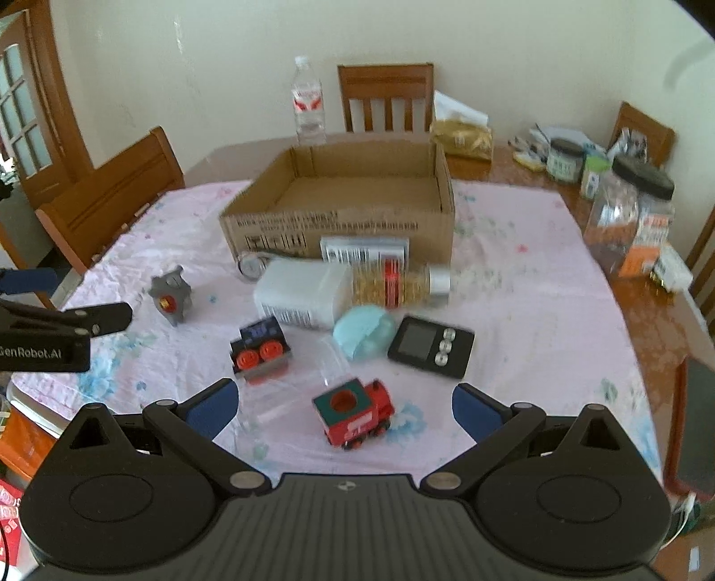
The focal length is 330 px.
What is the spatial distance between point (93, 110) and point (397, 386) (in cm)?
219.1

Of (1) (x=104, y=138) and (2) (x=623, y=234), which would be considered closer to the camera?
(2) (x=623, y=234)

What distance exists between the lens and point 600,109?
38.17 inches

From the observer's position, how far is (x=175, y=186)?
0.650 meters

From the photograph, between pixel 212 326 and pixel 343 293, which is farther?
pixel 212 326

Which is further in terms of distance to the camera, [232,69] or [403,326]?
[232,69]

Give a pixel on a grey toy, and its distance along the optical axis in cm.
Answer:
(172, 297), 31.3 cm

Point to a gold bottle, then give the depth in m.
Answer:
(398, 282), 0.296 m

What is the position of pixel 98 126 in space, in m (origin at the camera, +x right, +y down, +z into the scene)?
(-1.478, -1.069, 1.334)

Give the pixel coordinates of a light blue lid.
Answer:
[364,333]

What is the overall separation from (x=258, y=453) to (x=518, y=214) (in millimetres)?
449

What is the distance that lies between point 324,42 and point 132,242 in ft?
3.763

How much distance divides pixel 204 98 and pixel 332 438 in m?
1.638

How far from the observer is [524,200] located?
1.503 feet

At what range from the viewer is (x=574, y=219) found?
16.43 inches

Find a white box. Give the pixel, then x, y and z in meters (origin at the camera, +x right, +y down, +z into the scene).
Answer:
[304, 293], at (-0.039, -0.012, 0.296)

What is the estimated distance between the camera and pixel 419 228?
311mm

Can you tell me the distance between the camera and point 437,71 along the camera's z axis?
42.02 inches

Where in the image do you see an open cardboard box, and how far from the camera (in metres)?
(340, 224), 0.322 metres

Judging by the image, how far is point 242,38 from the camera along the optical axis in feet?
3.376

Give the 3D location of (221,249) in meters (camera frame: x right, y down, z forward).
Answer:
(-0.172, -0.079, 0.428)

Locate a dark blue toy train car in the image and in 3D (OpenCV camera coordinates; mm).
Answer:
[260, 349], at (-74, 36, 274)

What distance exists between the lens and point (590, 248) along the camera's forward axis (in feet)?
1.158
